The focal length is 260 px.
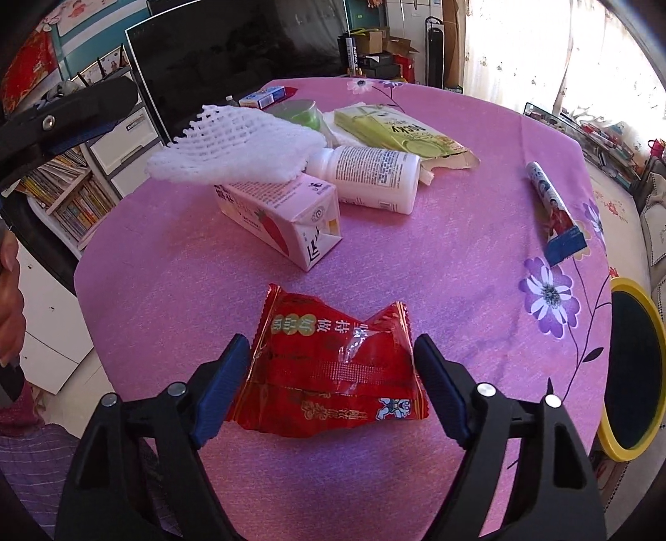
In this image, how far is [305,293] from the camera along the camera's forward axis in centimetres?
16.4

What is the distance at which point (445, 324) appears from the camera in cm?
13.9

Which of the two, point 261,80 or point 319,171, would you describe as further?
point 261,80

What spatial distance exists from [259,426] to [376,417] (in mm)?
51

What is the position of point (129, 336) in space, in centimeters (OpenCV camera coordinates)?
(-16.9, 5.4, 16.1)

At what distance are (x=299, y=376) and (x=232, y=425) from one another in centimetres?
6.6

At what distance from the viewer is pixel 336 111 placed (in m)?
0.27

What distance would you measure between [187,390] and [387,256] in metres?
0.14

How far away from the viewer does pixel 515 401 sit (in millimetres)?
62

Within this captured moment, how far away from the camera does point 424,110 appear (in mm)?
305

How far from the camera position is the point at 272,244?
7.31 inches

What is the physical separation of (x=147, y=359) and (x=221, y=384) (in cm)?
12.3

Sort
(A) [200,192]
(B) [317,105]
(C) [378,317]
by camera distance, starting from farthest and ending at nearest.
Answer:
(B) [317,105]
(A) [200,192]
(C) [378,317]

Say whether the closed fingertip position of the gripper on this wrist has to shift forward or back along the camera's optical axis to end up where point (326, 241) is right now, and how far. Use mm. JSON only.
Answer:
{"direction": "forward", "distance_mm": 40}

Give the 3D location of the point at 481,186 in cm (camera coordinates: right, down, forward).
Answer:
(14.3, -8.1, 20.2)

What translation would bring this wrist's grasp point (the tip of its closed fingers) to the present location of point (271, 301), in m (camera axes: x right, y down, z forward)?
(-0.033, -0.021, 0.005)

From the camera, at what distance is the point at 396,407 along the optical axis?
0.10 m

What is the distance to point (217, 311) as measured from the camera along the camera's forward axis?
0.541 feet

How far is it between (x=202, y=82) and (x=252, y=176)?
147.7 cm

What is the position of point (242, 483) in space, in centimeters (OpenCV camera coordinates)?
(-4.9, 11.8, 9.9)

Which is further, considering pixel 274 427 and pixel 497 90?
pixel 497 90

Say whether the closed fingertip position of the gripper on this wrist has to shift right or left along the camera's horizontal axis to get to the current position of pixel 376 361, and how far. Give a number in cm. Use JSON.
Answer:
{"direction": "right", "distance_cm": 1.8}

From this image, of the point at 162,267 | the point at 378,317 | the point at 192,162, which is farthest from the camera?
the point at 162,267

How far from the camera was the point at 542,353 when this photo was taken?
0.12 metres

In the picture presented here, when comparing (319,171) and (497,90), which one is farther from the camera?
(497,90)

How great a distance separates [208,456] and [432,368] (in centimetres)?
13.4

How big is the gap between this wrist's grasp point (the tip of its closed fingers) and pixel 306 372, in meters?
0.03
